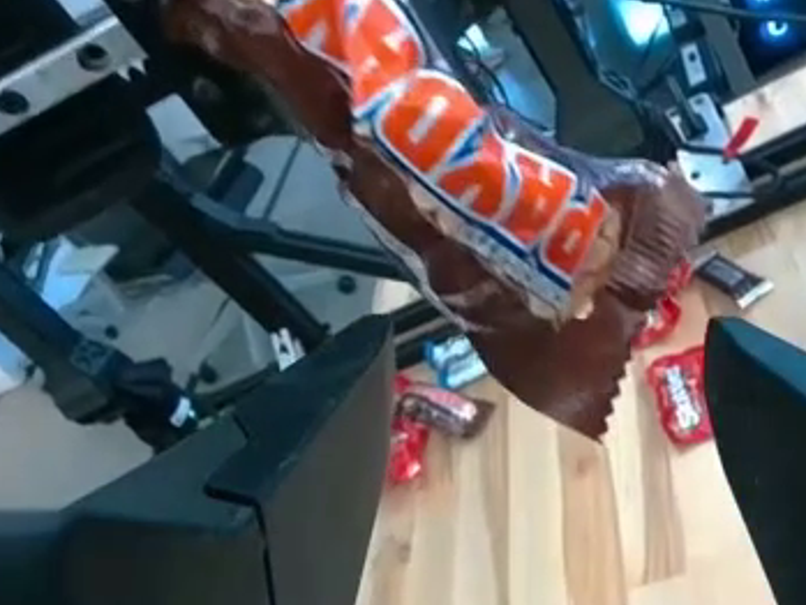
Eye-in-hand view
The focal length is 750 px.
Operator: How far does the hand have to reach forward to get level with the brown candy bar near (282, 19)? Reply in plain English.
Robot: About 1.0 cm, forward only.
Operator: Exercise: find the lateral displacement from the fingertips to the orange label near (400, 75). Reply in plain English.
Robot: My estimate is 2.3 cm left.
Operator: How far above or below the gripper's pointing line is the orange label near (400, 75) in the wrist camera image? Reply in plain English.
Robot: Approximately 4.0 cm up.
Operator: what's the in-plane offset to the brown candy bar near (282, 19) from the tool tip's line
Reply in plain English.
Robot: Approximately 4.0 cm left and 4.7 cm up.
